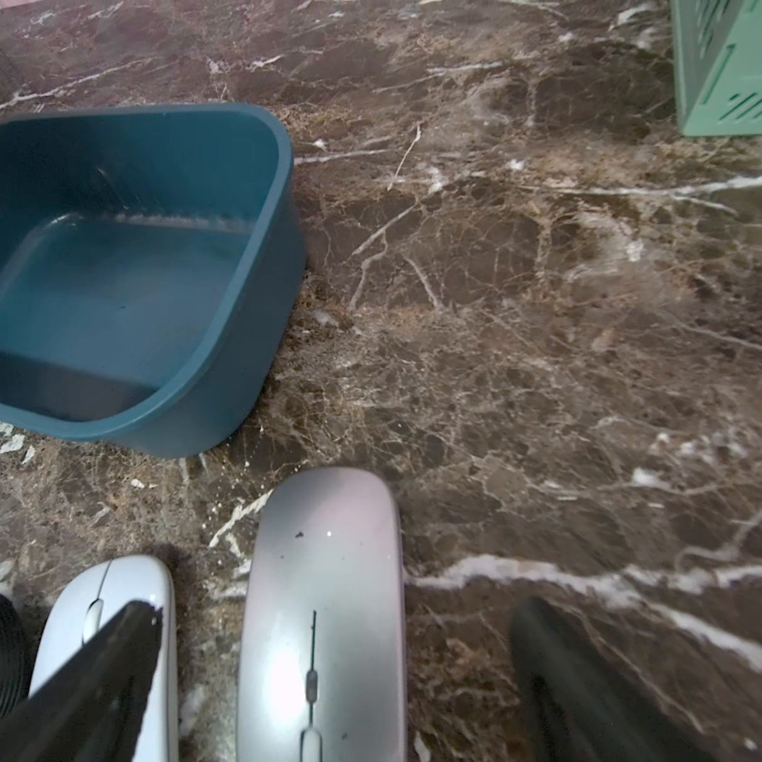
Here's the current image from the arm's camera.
Please tell me how far I should go up or down in the gripper frame to center on the dark blue storage box at (72, 297). I need it in centimetres. Round it.
1 up
How far are the tips of the gripper jaws from the white mouse at (136, 578) (centimetres)? Round it. Leave out the unit.
11
Tell me how to nudge the arm so it's aiming right at the silver-white mouse at (322, 649). I need it in centimetres. Round it.
0 to the left, 5 down
Left or right: which way must the jaws travel to line up with the dark blue storage box at (72, 297)?
left
